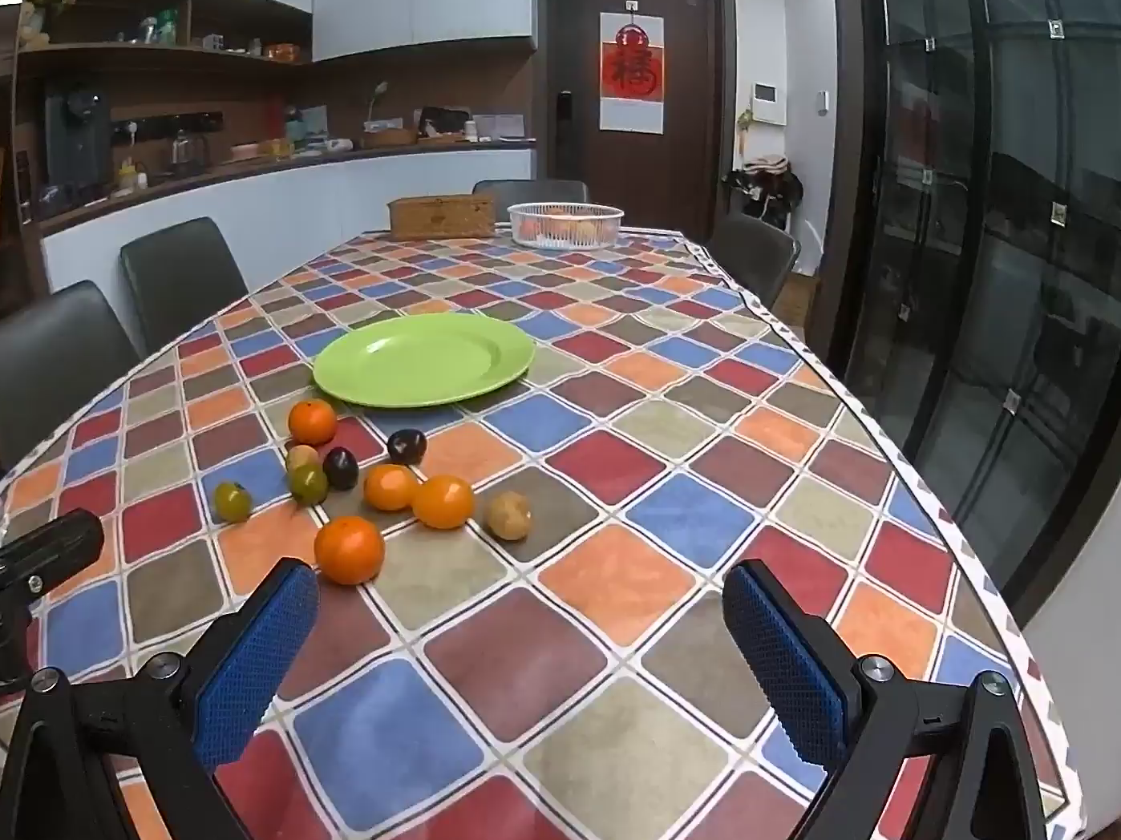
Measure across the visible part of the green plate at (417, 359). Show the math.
True size ≈ 21.6 cm
Edge pixels: (313, 368), (532, 353)
Size in the image = √((532 - 313)² + (368 - 353)²) = 220 px
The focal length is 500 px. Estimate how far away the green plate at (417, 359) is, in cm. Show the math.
Depth = focal length · true size / size in the image = 500 · 21.6 / 220 = 49.1 cm
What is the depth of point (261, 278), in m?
1.502
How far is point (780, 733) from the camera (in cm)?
16.9
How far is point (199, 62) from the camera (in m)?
1.237
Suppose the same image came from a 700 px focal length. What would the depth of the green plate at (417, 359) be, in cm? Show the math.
Depth = focal length · true size / size in the image = 700 · 21.6 / 220 = 68.7 cm
